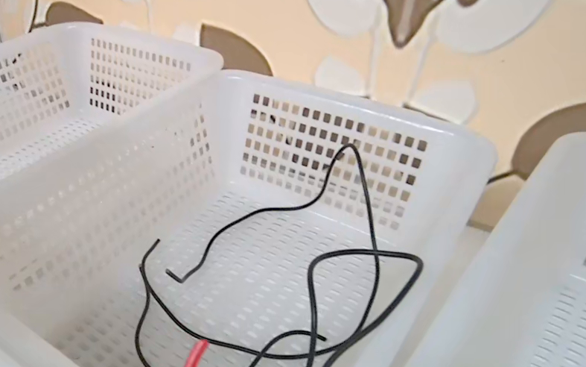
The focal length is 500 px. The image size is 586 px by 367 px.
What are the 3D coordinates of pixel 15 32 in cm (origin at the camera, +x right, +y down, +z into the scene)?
(-41.7, -21.7, 70.6)

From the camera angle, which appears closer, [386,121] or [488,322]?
[488,322]

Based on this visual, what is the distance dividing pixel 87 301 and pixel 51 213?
7.6 centimetres

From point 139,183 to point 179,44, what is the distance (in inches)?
7.58

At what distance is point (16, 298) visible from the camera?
32.1 cm

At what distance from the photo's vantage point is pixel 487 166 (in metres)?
0.401

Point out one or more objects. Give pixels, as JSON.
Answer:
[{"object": "black cable", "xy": [313, 300]}]

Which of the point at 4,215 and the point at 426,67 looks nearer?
the point at 4,215

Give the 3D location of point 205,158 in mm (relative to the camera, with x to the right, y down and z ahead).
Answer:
(-90, -23, 506)

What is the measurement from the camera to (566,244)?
18.04 inches

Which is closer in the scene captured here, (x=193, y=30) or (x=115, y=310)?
(x=115, y=310)

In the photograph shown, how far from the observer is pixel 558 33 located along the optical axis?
478 millimetres

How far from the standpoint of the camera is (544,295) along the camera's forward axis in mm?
441

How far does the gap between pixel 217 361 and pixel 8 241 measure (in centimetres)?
17.0

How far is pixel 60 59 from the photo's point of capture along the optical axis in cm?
60.8

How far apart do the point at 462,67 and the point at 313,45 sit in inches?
5.35

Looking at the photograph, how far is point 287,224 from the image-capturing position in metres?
0.489

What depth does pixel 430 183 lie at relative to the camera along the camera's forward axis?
0.456 m
